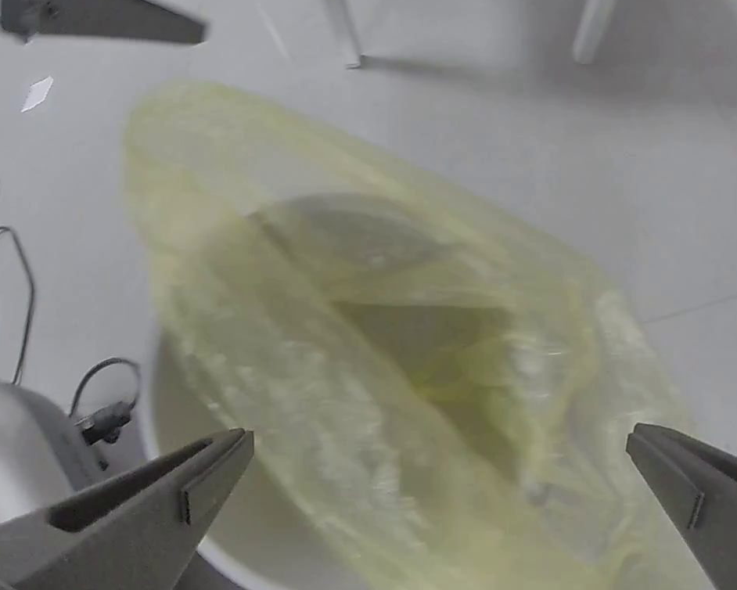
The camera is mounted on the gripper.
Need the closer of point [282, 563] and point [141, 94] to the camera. point [282, 563]
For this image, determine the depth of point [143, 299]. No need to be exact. 0.48 m
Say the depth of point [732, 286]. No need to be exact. 0.31 m
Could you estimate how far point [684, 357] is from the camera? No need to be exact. 0.32 m
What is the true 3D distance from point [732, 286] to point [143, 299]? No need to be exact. 0.66 m
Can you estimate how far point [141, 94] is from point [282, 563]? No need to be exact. 0.63 m
